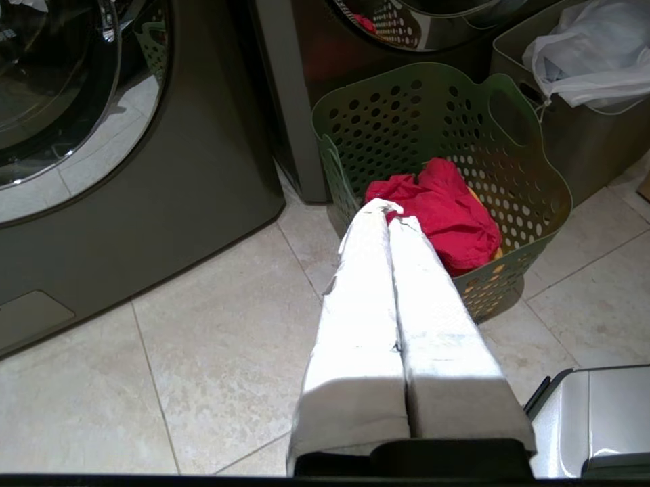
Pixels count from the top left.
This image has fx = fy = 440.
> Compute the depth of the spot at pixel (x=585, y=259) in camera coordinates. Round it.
83 cm
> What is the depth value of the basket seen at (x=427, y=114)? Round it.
80 cm
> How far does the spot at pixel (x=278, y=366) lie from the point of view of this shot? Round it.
78 cm
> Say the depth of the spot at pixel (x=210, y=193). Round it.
80 cm
